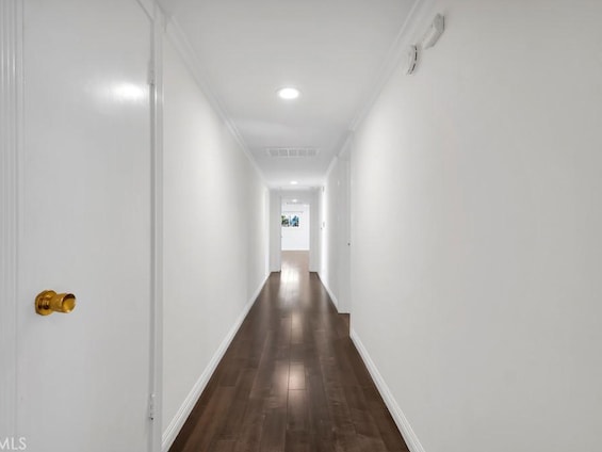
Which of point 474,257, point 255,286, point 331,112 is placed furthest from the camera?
point 255,286

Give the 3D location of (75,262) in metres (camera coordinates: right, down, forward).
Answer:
(-0.70, 0.11, 1.01)

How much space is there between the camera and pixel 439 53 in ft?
4.95

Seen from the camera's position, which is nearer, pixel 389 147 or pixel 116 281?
pixel 116 281

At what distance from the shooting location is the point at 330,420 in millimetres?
2158

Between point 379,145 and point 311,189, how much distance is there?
6.54 m

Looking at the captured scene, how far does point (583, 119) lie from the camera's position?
77cm

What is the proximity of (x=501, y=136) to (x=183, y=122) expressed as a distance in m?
1.77

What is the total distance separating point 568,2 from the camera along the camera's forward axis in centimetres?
81

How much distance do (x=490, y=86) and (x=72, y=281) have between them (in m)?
1.48

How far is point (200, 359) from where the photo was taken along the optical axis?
2.50 m

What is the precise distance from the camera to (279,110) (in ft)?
10.1

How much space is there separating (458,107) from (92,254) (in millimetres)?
1466

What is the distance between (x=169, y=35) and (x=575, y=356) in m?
2.18

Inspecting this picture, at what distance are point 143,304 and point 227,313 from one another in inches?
81.9

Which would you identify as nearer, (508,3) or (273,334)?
(508,3)

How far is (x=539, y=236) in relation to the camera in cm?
90

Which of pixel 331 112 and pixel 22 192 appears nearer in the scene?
pixel 22 192

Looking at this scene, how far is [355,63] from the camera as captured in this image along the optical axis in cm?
222

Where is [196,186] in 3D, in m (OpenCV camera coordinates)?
(-0.76, -0.29, 2.39)

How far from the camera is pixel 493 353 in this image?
3.62 ft

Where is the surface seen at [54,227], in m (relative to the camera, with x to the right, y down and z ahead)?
(-0.69, 0.00, 0.92)

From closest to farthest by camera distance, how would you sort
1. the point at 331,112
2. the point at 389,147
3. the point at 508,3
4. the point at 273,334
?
the point at 508,3, the point at 389,147, the point at 331,112, the point at 273,334
